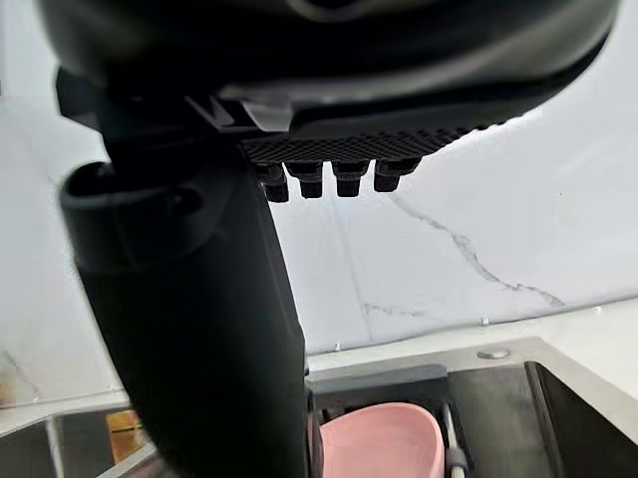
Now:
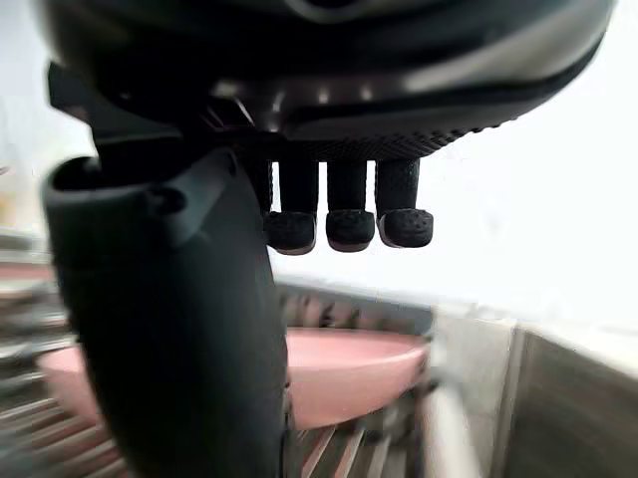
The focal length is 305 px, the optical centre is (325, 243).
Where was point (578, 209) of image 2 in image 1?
[533, 203]
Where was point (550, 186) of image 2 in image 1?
[498, 192]
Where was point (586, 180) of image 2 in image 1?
[527, 174]
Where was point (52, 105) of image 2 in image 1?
on the gripper
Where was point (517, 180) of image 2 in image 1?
[467, 197]
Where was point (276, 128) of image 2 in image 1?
on the gripper
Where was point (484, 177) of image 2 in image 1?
[436, 206]
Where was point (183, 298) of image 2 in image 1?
on the gripper
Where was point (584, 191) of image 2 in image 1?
[530, 185]
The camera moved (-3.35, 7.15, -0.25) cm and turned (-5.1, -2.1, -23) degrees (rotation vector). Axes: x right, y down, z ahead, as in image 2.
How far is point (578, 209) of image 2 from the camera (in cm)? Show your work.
Match in image 1: (533, 203)
Lens distortion: small
Without the rotation = (533, 203) rotated by (5.1, 2.1, 23) degrees = (555, 264)
Shift in y = 264 - 209 = 55 px
Pixels from centre = 264 - 243 = 21 px
Depth = (focal length * move down - pixels from centre * move ahead) / shift = (305 * 7.15 - 21 * (-0.25)) / 55 = (2180.75 - (-5.25)) / 55 = 2186 / 55 = 39.7 cm
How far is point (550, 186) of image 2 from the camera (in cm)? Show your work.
Match in image 1: (498, 192)
Lens distortion: small
Without the rotation = (498, 192) rotated by (5.1, 2.1, 23) degrees = (526, 240)
Shift in y = 240 - 186 = 54 px
Pixels from centre = 240 - 243 = -3 px
Depth = (focal length * move down - pixels from centre * move ahead) / shift = (305 * 7.15 - (-3) * (-0.25)) / 54 = (2180.75 - 0.75) / 54 = 2180 / 54 = 40.4 cm
